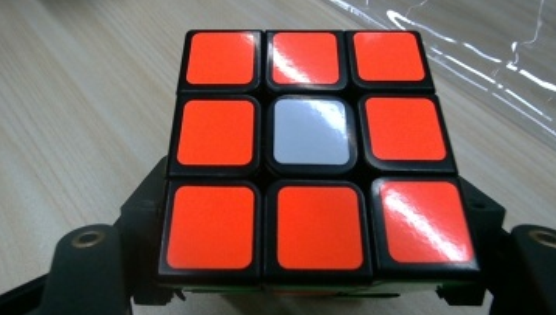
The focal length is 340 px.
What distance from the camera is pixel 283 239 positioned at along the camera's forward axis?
61 mm

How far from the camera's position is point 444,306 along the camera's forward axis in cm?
11.2

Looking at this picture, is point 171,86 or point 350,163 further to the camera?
point 171,86

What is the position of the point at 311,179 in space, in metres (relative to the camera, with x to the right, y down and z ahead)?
(0.007, 0.004, 0.068)

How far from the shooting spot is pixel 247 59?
7.8 cm

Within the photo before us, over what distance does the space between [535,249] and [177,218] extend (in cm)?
6.7

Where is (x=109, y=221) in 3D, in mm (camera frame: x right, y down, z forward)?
(-62, 23, 122)

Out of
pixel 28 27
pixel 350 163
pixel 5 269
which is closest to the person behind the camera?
pixel 350 163

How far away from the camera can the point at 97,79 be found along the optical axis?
150 millimetres

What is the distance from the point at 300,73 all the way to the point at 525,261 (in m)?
0.06

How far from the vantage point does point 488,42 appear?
162mm

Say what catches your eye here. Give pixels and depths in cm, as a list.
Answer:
- cube (309, 155): 6.8 cm

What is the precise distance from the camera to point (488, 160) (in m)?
0.14

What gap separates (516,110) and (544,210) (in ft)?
0.14

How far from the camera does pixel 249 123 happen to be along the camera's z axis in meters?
0.07

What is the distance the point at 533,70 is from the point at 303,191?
15.0 centimetres

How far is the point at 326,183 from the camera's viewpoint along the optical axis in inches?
2.60

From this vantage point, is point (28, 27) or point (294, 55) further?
point (28, 27)
